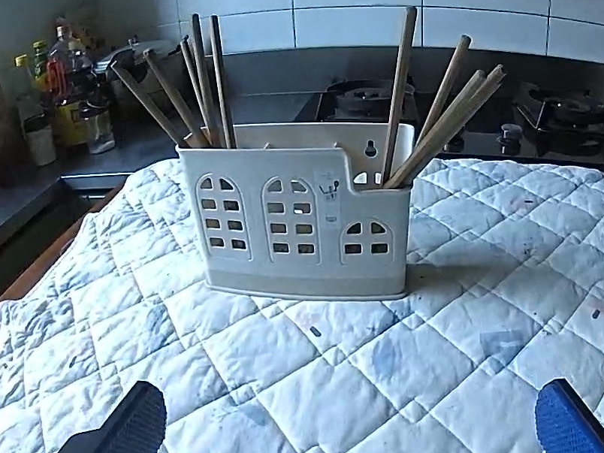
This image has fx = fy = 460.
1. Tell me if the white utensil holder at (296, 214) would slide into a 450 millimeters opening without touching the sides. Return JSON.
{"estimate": true}
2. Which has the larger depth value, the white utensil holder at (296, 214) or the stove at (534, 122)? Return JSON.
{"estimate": "stove"}
